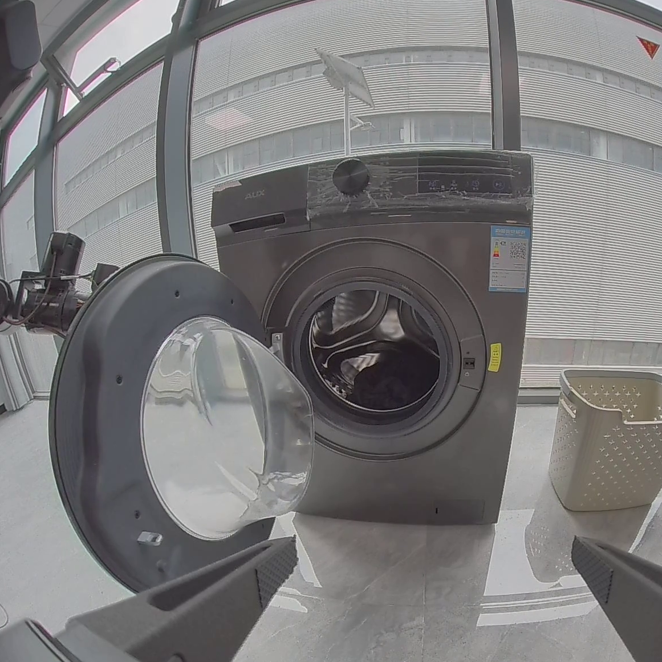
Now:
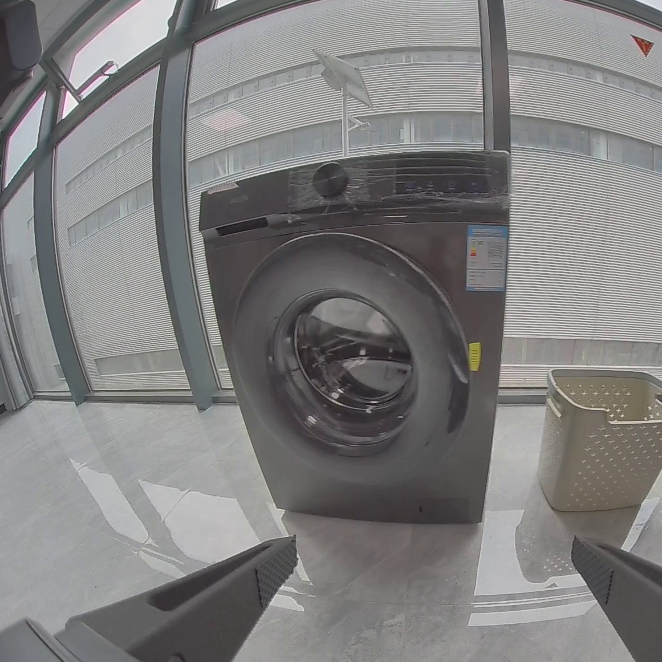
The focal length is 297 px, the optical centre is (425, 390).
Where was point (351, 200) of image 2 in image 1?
[373, 198]
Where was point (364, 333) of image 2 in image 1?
[377, 333]
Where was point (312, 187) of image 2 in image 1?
[332, 183]
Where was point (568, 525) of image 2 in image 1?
[582, 525]
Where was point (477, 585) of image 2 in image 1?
[494, 586]
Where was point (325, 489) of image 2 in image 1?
[339, 491]
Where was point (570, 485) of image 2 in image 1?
[583, 485]
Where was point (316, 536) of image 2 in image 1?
[329, 539]
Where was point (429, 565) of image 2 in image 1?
[445, 567]
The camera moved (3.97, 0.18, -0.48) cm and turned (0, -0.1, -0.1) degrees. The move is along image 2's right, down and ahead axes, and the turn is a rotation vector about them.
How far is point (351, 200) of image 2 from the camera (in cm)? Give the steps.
Same point in image 1: (373, 198)
Lens distortion: too large to triangulate
Depth by eye ≈ 42.9 cm
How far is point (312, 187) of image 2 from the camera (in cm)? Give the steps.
Same point in image 1: (332, 183)
Lens distortion: too large to triangulate
Depth by eye ≈ 42.2 cm
